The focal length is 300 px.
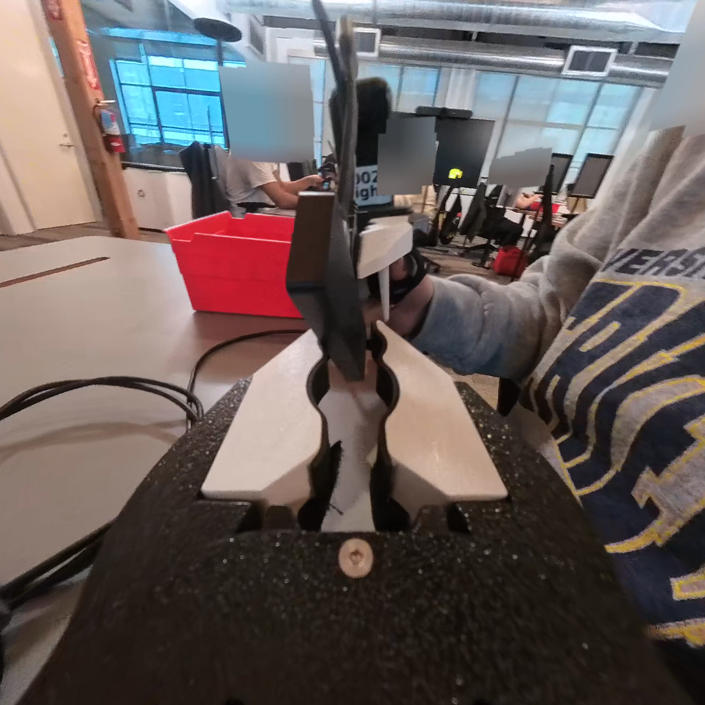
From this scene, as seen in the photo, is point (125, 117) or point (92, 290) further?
point (125, 117)

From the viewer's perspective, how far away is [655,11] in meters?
3.44

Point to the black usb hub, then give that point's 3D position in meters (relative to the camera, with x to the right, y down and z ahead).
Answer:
(337, 324), at (-0.005, -0.009, 0.093)

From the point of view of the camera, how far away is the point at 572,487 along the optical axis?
19.2 centimetres

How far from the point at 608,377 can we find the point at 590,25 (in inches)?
235.67

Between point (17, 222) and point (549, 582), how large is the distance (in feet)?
16.77

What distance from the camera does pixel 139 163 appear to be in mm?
3740

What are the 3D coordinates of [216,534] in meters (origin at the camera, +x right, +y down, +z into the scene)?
(-0.026, 0.034, 0.056)

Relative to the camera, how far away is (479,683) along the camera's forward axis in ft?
0.12

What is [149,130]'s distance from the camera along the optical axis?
14.541 ft

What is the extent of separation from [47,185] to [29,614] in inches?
208.43

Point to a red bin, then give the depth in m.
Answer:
(236, 274), 0.366 m

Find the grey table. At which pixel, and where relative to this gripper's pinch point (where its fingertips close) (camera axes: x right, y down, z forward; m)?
(76,305), offset (-0.358, -0.045, 0.232)

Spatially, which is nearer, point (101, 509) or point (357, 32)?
point (101, 509)

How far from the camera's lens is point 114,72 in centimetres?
408.2

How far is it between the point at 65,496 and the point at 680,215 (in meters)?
0.42

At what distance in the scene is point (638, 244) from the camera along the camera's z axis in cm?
21.1

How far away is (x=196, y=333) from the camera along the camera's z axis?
0.35 metres

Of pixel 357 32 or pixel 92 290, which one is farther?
pixel 357 32

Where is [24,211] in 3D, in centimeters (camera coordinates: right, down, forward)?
(-366.0, -157.3, 330.4)
